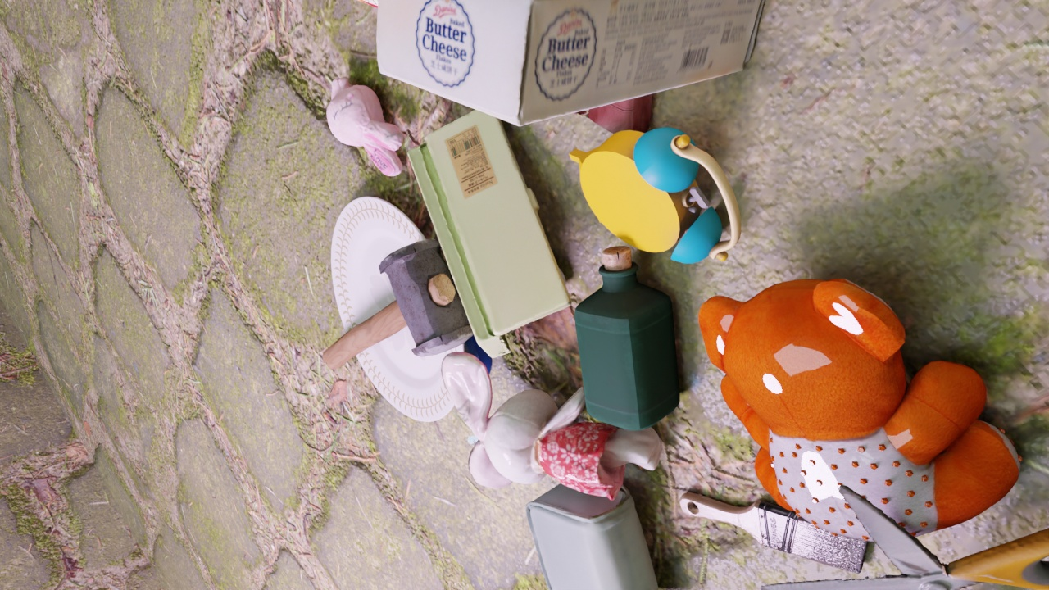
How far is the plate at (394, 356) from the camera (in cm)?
78.4
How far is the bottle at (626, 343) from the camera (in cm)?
56.5
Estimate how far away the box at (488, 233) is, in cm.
62.2
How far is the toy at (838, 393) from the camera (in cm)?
45.7
